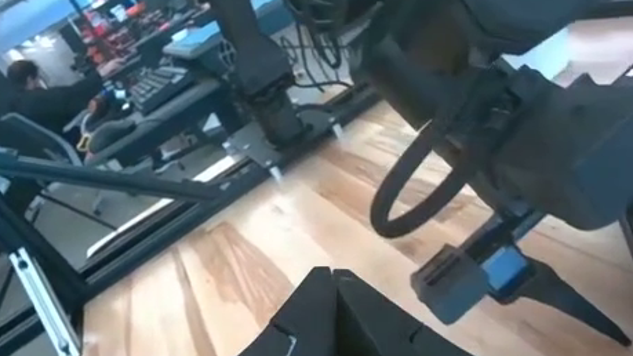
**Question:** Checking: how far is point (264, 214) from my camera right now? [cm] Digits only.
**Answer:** 54.3

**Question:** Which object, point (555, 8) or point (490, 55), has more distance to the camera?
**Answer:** point (490, 55)

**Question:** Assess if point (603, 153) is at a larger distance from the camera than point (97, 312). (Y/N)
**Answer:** N

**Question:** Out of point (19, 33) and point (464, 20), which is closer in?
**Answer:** point (464, 20)

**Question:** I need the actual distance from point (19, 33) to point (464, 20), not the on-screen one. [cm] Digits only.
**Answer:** 401.6

